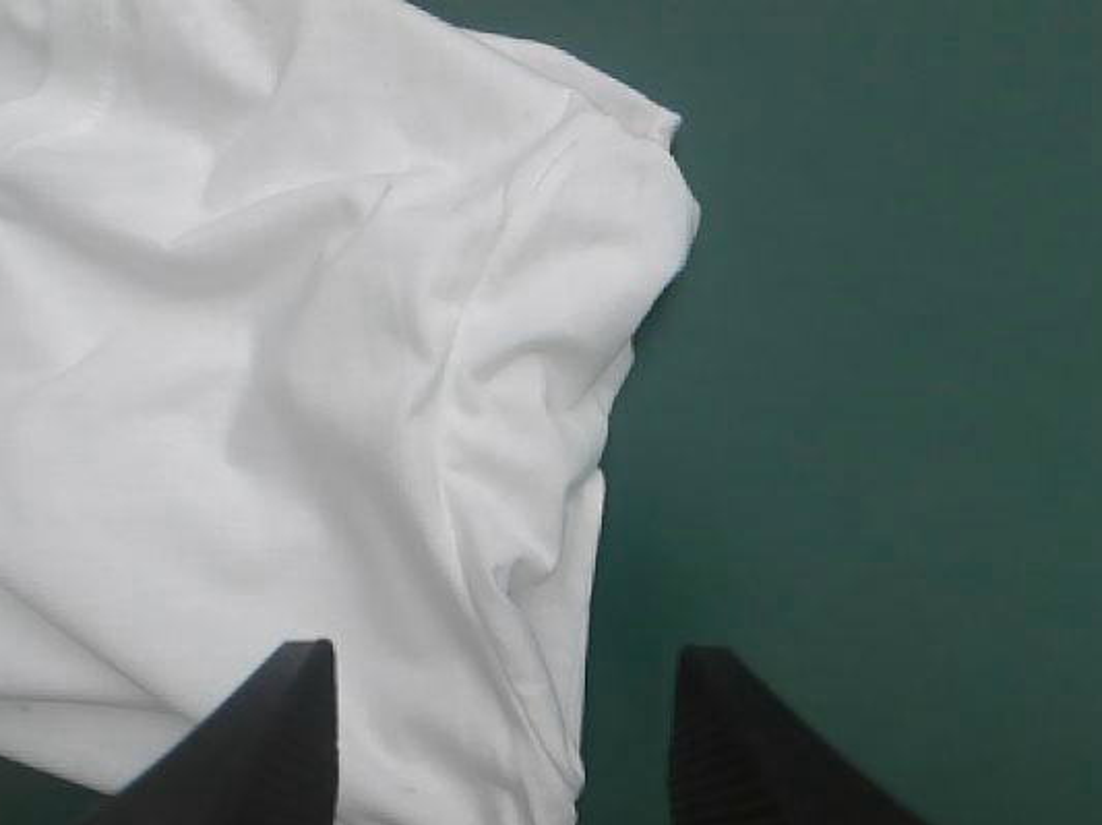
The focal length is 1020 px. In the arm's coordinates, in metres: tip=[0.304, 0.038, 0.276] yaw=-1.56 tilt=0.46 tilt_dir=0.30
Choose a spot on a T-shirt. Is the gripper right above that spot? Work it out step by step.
T-shirt: pixel (240, 304)
Going straight down, the gripper lands at: (578, 603)
Gap right in the picture ≈ -0.108 m
Gap up in the picture ≈ 0.091 m
Picture right, in the arm's axes = (cos(yaw), sin(yaw)) = (cos(-1.56), sin(-1.56)) = (0.011, -1.000)
Picture up, in the arm's axes = (-sin(yaw), cos(yaw)) = (1.000, 0.011)
Move = gap right × picture right + gap up × picture up = -0.108 × (0.011, -1.000) + 0.091 × (1.000, 0.011) = (0.090, 0.109) m
New position = tip + move = (0.304, 0.038) + (0.090, 0.109) = (0.394, 0.147) m
Distance to move = √(0.090² + 0.109²) = 0.141 m
Lined up (within 0.02 m)? 0.141 ≥ 0.02, so no
